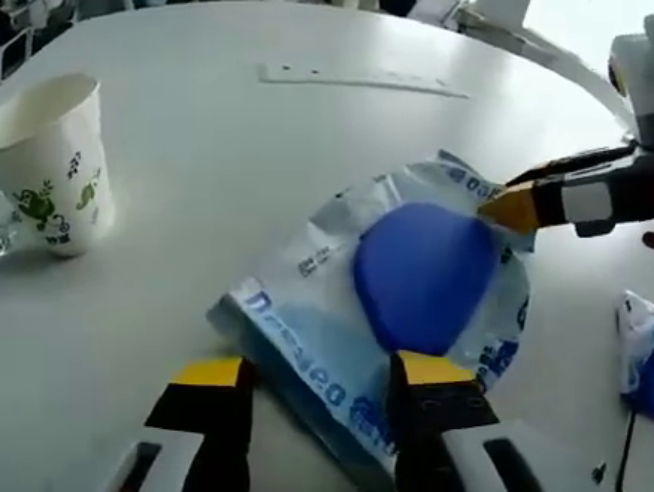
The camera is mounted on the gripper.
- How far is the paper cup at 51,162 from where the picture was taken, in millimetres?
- About 91 mm.
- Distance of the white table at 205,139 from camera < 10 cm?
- No
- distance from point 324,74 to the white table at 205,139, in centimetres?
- They're about 19.0 cm apart.
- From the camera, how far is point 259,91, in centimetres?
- It's about 27.7 cm away.
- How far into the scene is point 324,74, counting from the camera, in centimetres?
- Looks like 33.1 cm.
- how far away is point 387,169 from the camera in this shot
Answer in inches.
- Depth: 9.1 in.
